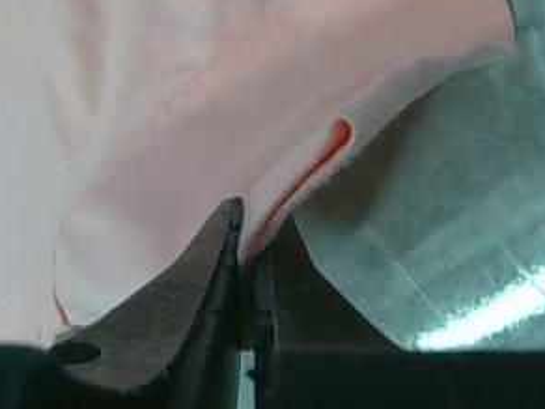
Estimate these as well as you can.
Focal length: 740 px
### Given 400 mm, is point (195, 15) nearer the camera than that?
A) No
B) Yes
B

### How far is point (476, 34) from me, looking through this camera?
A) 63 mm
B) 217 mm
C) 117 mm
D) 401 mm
B

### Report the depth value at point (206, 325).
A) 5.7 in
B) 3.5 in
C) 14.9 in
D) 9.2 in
B

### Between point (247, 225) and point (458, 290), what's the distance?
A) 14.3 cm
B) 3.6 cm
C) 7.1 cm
A

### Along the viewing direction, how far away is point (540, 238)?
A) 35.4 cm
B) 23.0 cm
B

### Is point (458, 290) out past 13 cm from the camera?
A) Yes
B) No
A

